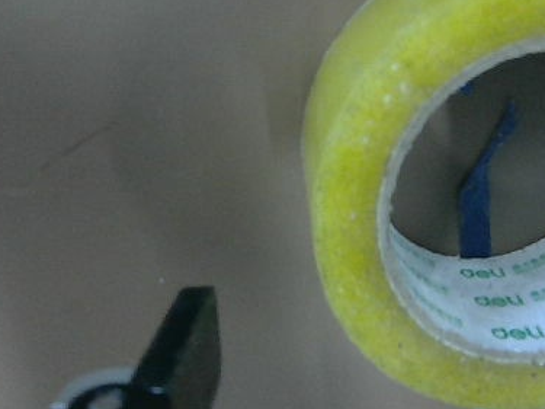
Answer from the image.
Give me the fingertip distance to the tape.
About 33 mm.
